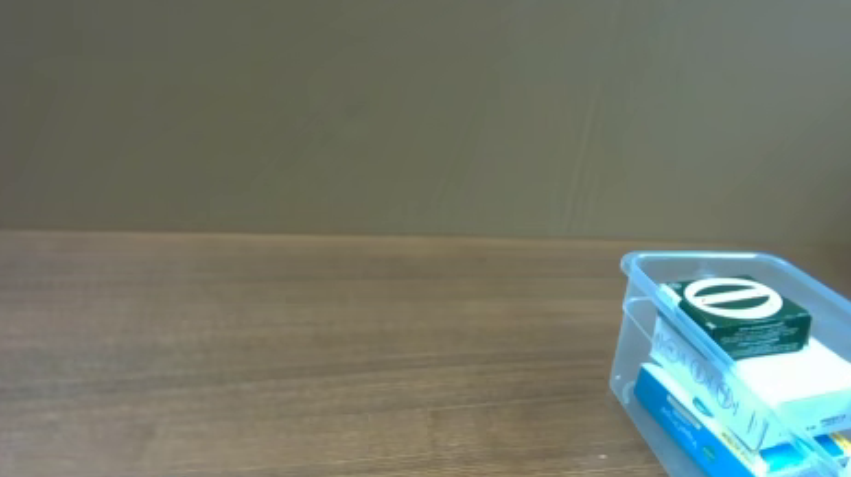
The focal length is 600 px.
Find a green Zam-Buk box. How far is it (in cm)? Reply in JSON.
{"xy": [754, 323], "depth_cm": 33.9}
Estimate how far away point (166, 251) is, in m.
0.543
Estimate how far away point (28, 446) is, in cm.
32.6
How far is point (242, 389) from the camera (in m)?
0.388
